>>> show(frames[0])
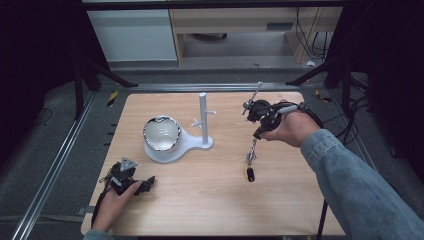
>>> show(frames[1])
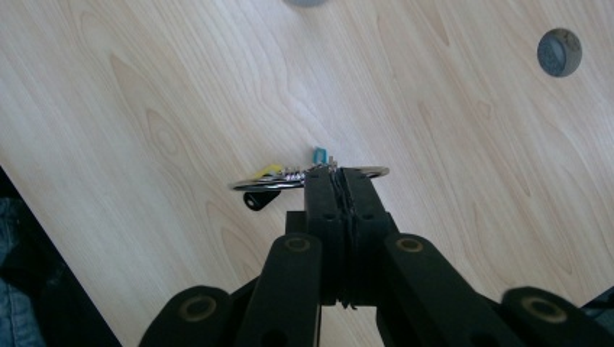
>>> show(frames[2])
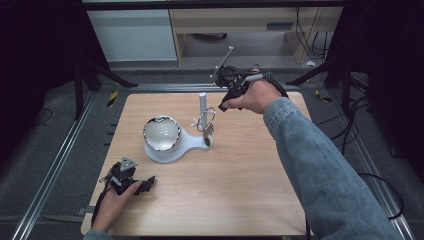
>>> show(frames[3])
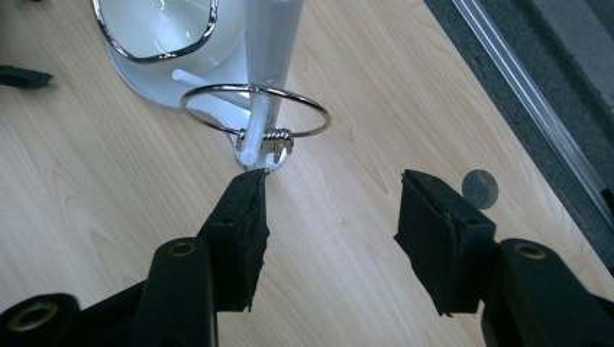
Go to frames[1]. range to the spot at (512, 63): 0.31 m
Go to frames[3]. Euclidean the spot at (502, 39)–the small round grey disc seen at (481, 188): 0.97 m
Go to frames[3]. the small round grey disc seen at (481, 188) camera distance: 0.39 m
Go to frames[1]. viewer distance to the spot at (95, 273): 0.28 m
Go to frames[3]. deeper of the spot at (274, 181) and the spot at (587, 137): The spot at (587, 137)
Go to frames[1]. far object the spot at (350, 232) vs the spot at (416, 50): The spot at (416, 50)
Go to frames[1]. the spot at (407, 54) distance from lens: 0.30 m
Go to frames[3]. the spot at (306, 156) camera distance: 0.35 m
